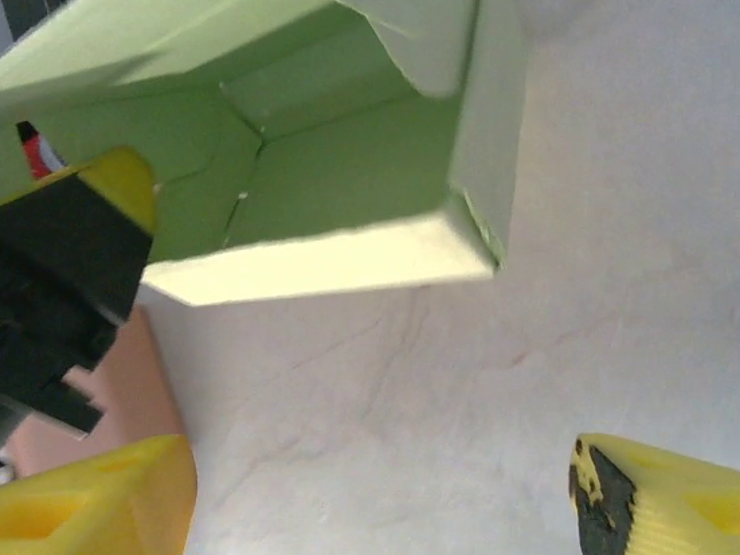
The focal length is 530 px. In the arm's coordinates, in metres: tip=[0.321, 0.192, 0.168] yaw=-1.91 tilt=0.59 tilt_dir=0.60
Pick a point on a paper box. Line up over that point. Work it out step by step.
Paper box: pixel (317, 101)
Spot straight below the gripper: (551, 304)
Gap right in the image ≈ -0.106 m
Gap up in the image ≈ 0.092 m
Image right, in the arm's axes = (cos(yaw), sin(yaw)) = (cos(-1.91), sin(-1.91)) = (-0.333, -0.943)
Image up, in the arm's axes = (-sin(yaw), cos(yaw)) = (0.943, -0.333)
Move = gap right × image right + gap up × image up = -0.106 × (-0.333, -0.943) + 0.092 × (0.943, -0.333) = (0.122, 0.069) m
New position = tip + move = (0.321, 0.192) + (0.122, 0.069) = (0.443, 0.261) m
Distance to move = √(0.122² + 0.069²) = 0.140 m
Already lined up (within 0.02 m)? 0.140 ≥ 0.02, so no
